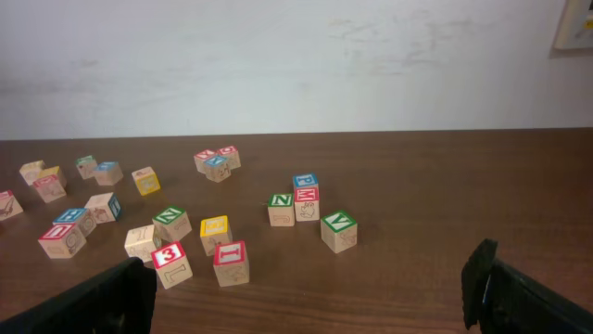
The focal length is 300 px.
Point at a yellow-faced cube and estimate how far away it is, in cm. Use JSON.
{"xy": [145, 175], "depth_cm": 46.7}
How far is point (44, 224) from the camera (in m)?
0.428
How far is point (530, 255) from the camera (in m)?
0.306
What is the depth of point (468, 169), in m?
0.458
